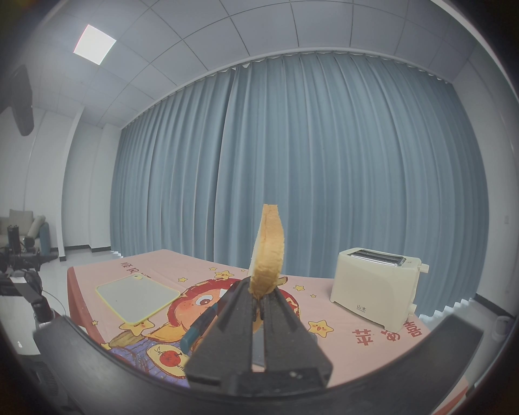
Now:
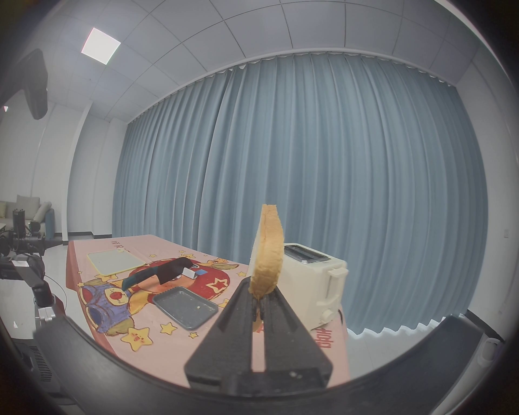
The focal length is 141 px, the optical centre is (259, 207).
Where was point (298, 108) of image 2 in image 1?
[313, 107]
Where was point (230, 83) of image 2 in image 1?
[235, 82]
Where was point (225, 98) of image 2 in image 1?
[232, 97]
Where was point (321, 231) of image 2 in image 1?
[346, 230]
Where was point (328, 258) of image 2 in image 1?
[404, 256]
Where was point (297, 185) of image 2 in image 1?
[319, 185]
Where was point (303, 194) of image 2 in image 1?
[327, 194]
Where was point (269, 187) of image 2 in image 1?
[291, 188]
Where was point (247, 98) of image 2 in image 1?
[256, 97]
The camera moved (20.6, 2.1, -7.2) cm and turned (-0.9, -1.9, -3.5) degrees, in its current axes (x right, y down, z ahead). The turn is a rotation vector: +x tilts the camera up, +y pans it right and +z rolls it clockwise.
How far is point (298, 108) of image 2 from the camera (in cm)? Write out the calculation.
Match in image 1: (313, 107)
Lens distortion: too large to triangulate
Depth: about 105.7 cm
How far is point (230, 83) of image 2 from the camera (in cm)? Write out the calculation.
Match in image 1: (235, 82)
Lens distortion: too large to triangulate
Depth: about 131.4 cm
